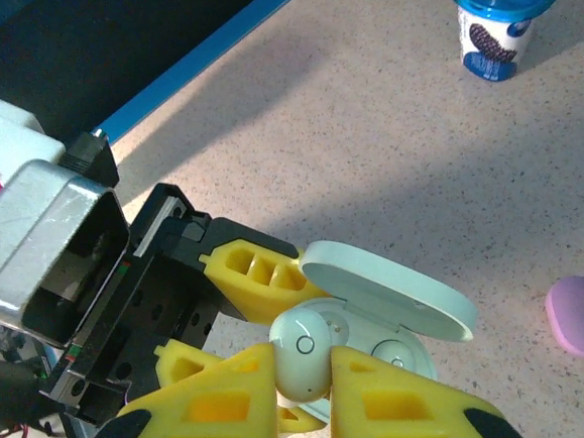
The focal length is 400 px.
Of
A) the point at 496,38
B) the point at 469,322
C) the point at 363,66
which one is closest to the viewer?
the point at 469,322

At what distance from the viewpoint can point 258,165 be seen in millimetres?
472

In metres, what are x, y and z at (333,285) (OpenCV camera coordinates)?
(0.015, 0.023, 0.140)

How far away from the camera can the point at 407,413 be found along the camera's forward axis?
0.233 ft

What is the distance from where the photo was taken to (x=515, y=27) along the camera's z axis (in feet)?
1.167

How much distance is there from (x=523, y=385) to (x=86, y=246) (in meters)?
0.321

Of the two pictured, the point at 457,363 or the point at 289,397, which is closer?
the point at 289,397

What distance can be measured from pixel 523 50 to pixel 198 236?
0.406 m

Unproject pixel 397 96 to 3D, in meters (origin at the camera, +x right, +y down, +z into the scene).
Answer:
(0.124, -0.143, 0.458)

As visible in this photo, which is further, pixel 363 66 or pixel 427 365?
pixel 363 66

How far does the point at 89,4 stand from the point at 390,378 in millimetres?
606

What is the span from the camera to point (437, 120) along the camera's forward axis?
42.7cm

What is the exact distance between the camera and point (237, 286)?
15.8cm

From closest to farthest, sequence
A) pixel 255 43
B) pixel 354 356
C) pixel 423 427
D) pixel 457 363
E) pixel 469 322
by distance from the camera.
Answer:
pixel 423 427 → pixel 354 356 → pixel 469 322 → pixel 457 363 → pixel 255 43

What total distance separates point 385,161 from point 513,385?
237 millimetres

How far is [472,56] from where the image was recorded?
41.7 centimetres

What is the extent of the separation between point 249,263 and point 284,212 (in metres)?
0.265

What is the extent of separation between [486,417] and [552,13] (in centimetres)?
54.3

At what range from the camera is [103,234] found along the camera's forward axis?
0.395 ft

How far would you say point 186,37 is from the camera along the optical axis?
2.031 ft

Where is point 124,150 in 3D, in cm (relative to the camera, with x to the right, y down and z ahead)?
(-23.5, -9.6, 55.7)

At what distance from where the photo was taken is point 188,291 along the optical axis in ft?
0.608
